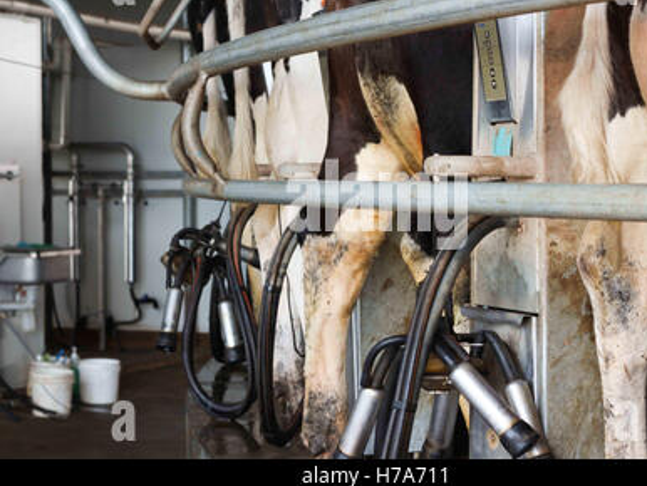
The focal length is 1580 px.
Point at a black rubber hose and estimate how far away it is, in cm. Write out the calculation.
Location: (426, 332)
Endpoints: (383, 458), (470, 220)
Size in pixels = √((470 − 383)² + (458 − 220)²) = 253 px
Actual size ≈ 63.0 cm
Distance from the camera = focal length × actual size / size in pixels = 1580 × 63.0 / 253 = 393.4 cm
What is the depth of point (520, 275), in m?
4.111
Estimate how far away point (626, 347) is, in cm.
383.0
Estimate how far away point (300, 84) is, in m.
5.572
